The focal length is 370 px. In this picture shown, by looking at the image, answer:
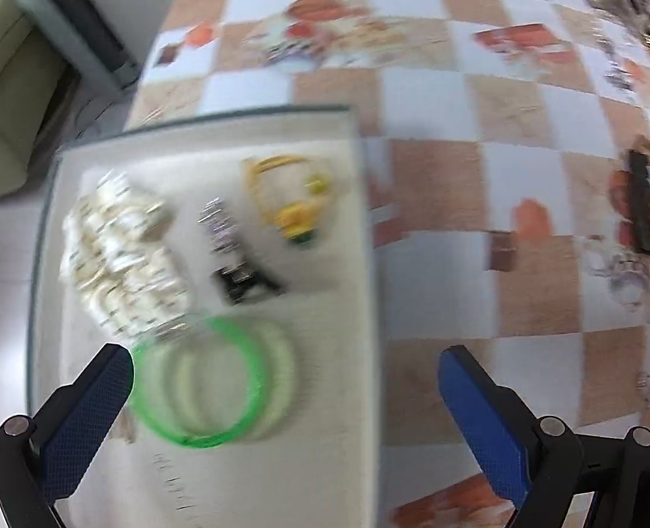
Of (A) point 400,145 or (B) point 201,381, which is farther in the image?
(A) point 400,145

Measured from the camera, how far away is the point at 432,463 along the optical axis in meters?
0.186

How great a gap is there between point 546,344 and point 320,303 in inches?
5.64

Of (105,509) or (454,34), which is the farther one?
(454,34)

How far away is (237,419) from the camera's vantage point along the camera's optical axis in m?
0.190

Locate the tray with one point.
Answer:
(365,288)

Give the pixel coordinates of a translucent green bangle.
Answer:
(200, 387)

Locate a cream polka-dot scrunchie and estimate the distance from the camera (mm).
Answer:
(123, 258), 180 mm

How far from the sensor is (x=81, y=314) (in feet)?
0.688

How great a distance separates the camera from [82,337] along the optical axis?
0.206 meters

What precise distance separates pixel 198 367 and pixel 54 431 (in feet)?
0.466

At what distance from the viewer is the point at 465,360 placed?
0.100 m

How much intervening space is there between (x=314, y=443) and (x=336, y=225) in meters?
0.126

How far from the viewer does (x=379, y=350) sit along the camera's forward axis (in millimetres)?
203

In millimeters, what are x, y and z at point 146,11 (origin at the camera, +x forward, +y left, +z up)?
(717, 453, 663)

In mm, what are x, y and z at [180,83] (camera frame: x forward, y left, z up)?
(253, 113, 144)

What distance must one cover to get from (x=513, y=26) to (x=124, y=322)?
1.270ft

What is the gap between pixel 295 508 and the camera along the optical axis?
0.582ft

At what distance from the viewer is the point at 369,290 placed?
0.179 m

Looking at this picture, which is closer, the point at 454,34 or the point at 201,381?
the point at 201,381
